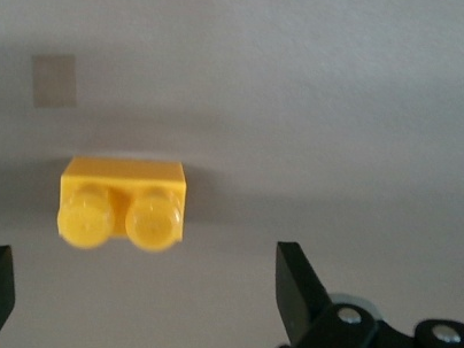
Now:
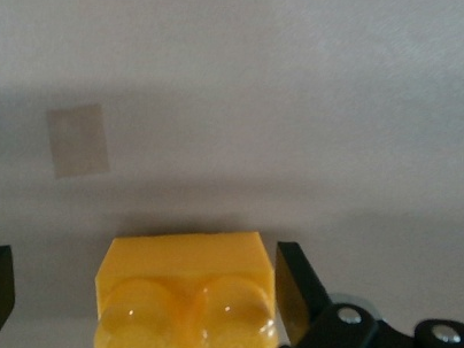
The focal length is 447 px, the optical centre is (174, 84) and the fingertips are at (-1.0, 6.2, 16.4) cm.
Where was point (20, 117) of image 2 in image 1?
[10, 58]
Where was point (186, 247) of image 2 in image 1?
[127, 166]
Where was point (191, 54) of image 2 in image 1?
[148, 26]
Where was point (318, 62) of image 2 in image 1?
[241, 44]
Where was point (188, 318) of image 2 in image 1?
[124, 213]
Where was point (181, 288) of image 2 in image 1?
[121, 191]
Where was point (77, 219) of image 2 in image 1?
[48, 139]
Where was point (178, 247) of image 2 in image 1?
[122, 166]
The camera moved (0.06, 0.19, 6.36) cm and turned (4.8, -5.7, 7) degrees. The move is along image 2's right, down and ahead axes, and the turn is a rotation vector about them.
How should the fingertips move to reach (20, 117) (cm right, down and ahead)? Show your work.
Match in image 1: (10, 58)
Lens distortion: small
Without the rotation = (10, 58) rotated by (-4.8, 5.7, -7) degrees = (59, 113)
Disparity in x = 59 - 20 = 39 px
Pixels from centre = 59 - 174 = -115 px
Depth = (focal length * move right - pixels from centre * move ahead) / disparity = (447 * 0.06 - (-115) * 6.36) / 39 = (26.82 - (-731.4)) / 39 = 758.22 / 39 = 19.4 cm
Right of the camera = (x - centre x) * depth / focal length = (20 - 174) * 19.4 / 447 = -6.7 cm
Down from the camera = (y - centre y) * depth / focal length = (117 - 84) * 19.4 / 447 = 1.4 cm
From the fingertips = (right, down, depth) - fingertips = (-6.7, 1.4, 19.4) - (-1.0, 6.2, 16.4) = (-5.7, -4.8, 3.0) cm
Between the fingers? no
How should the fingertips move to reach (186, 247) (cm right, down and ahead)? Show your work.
Match in image 1: (127, 166)
Lens distortion: small
Without the rotation = (127, 166) rotated by (-4.8, 5.7, -7) degrees = (184, 207)
Disparity in y = 207 - 247 = -40 px
Pixels from centre = 207 - 84 = 123 px
Depth = (focal length * move down - pixels from centre * move ahead) / disparity = (447 * 0.19 - 123 * 6.36) / (-40) = (84.93 - 782.28) / (-40) = -697.35 / (-40) = 17.4 cm
Right of the camera = (x - centre x) * depth / focal length = (186 - 174) * 17.4 / 447 = 0.5 cm
Down from the camera = (y - centre y) * depth / focal length = (247 - 84) * 17.4 / 447 = 6.3 cm
From the fingertips = (right, down, depth) - fingertips = (0.5, 6.3, 17.4) - (-1.0, 6.2, 16.4) = (1.5, 0.1, 1.0) cm
Between the fingers? maybe
